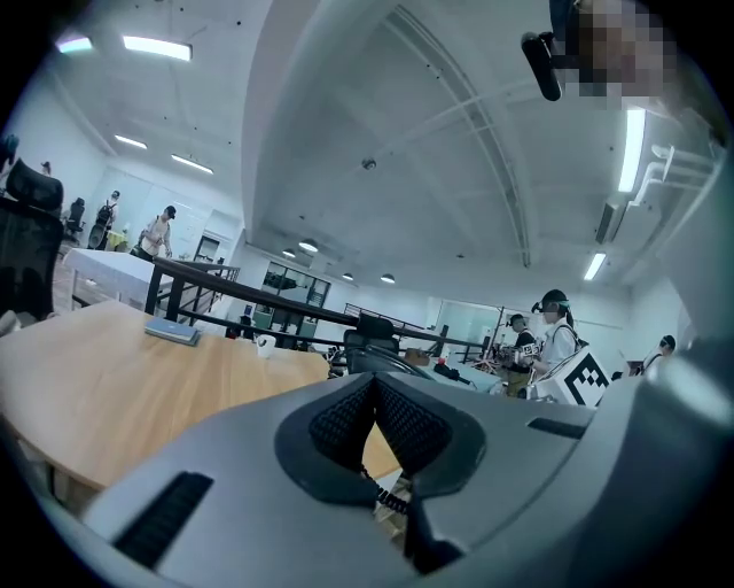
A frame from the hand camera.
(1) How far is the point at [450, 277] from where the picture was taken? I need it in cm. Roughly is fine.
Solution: In camera coordinates, the point at [450, 277] has a depth of 545 cm.
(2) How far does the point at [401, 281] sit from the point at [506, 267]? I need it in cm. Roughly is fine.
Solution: The distance from the point at [506, 267] to the point at [401, 281] is 353 cm.
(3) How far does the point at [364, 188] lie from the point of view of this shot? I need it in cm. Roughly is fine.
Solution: The point at [364, 188] appears at a camera distance of 327 cm.
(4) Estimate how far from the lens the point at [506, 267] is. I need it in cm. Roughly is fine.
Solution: Measured from the camera, the point at [506, 267] is 435 cm away.
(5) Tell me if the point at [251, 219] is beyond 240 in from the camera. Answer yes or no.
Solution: No.
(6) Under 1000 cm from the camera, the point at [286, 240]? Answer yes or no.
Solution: Yes.
